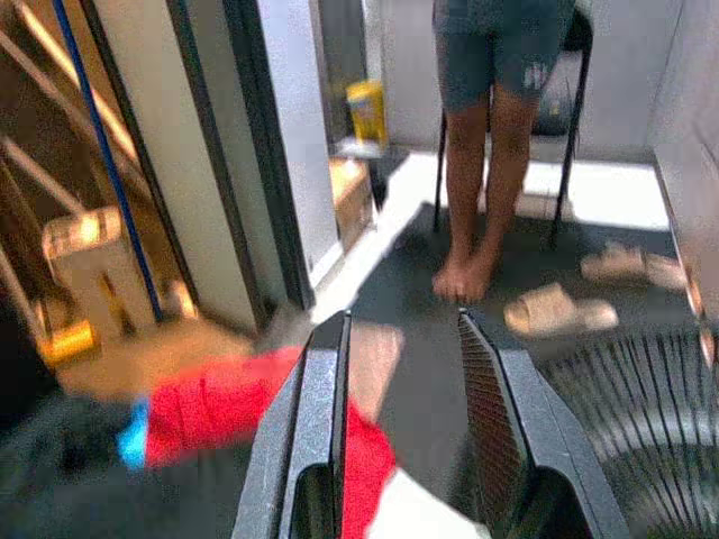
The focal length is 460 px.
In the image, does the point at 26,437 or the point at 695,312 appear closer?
the point at 26,437

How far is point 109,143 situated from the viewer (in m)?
1.11

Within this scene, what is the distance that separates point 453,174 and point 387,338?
1.611ft

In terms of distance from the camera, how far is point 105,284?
1.16 meters

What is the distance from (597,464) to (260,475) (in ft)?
0.17

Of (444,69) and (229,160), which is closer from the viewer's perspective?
(229,160)

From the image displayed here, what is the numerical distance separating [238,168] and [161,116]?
18.6 centimetres

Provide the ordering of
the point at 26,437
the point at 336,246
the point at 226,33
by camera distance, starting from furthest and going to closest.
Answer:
the point at 336,246 → the point at 226,33 → the point at 26,437

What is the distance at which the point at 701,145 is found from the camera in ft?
3.94

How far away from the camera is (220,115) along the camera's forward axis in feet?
2.96

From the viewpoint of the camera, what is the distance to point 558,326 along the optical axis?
42.33 inches

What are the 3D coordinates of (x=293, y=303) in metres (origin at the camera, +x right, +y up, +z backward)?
(-0.173, -0.110, -1.236)

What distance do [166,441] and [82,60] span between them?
0.96m

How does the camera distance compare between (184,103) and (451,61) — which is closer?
(184,103)

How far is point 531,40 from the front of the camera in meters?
1.02

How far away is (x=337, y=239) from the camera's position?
1355 millimetres

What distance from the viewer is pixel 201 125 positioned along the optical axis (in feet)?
2.89

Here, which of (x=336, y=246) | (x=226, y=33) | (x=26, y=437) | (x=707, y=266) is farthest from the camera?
(x=336, y=246)

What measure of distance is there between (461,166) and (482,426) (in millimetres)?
1216

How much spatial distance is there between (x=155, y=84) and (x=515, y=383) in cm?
99.9

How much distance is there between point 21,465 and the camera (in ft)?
1.04

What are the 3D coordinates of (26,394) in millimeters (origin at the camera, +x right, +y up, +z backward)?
(-279, -111, -381)

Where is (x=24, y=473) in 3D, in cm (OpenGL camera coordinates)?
(-23.2, -14.6, -31.6)
